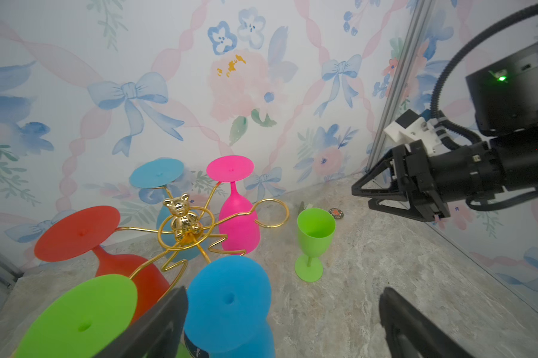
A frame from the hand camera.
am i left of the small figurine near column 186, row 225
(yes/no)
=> No.
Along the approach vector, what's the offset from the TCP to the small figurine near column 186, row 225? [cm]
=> Estimated 13.8 cm.
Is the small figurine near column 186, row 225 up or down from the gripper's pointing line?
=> It's down.
